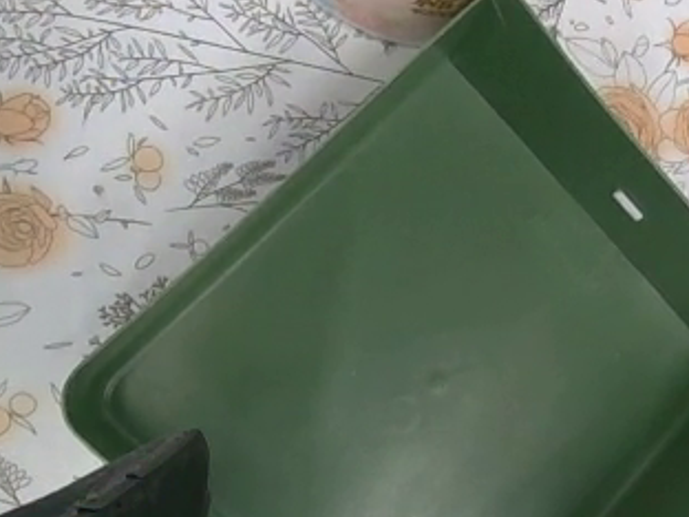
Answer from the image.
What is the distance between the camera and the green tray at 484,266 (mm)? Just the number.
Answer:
342
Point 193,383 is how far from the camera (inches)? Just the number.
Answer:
12.5
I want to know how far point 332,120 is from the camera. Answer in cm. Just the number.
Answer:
34.4
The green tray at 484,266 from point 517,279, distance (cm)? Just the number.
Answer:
1.5
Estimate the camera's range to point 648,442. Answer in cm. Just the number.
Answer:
34.2
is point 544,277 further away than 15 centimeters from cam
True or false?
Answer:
true
